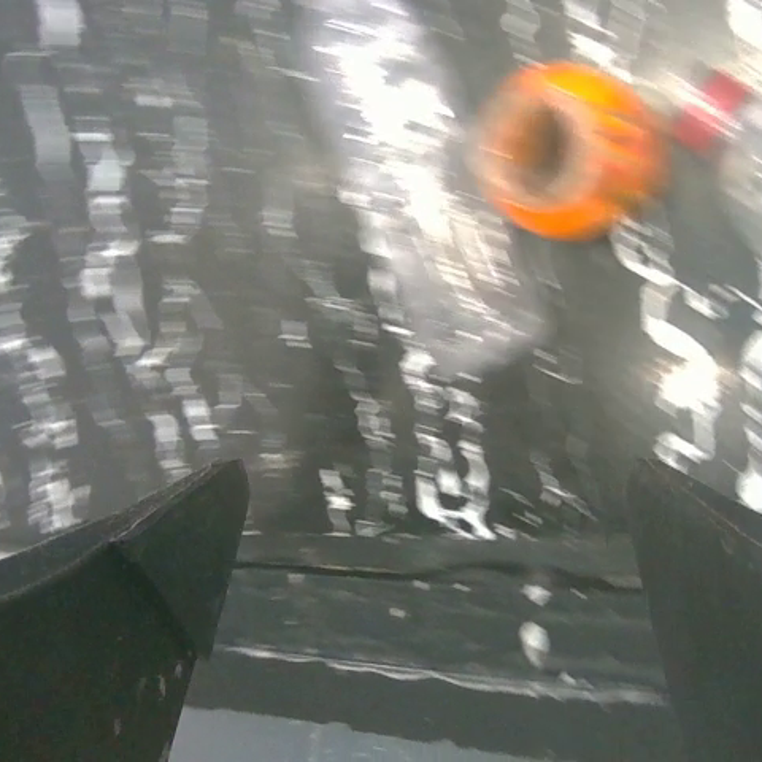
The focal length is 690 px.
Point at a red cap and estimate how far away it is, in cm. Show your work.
Pixel: (707, 115)
Endpoints: (687, 147), (731, 78)
Size in pixels = √((731 − 687)² + (147 − 78)²) = 82 px
Real size ≈ 3.3 cm
Depth = focal length × real size ÷ size in pixels = 690 × 3.3 ÷ 82 = 27.8 cm
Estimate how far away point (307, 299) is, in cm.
40.6
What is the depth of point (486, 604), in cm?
41.5
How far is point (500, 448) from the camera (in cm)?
38.2
